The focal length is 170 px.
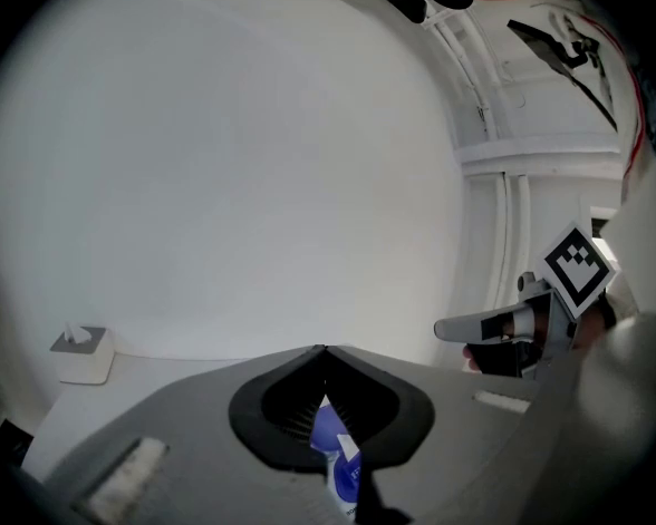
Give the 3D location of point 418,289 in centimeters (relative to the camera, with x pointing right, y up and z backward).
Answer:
(47.3, -13.8, -81.6)

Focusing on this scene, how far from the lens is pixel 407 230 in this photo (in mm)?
698

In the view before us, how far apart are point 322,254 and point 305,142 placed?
1.055 ft

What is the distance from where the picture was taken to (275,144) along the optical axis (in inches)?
14.29

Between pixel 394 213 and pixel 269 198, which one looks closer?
pixel 269 198

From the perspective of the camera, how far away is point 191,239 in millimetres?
294

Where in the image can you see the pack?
(341, 465)

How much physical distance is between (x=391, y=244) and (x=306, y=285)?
1.249 ft

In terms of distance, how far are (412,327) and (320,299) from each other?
2.120 ft

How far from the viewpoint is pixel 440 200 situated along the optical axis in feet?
2.88

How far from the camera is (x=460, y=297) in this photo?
1277mm

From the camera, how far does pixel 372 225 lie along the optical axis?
57.1 centimetres

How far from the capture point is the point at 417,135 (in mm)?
709

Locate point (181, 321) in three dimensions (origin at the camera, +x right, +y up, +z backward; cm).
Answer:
(-33.1, -13.4, -29.3)

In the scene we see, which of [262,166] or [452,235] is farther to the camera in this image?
[452,235]

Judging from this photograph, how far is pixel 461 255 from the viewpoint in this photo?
1.20 m

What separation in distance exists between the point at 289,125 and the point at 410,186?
56.2 centimetres

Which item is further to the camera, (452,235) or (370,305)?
(452,235)
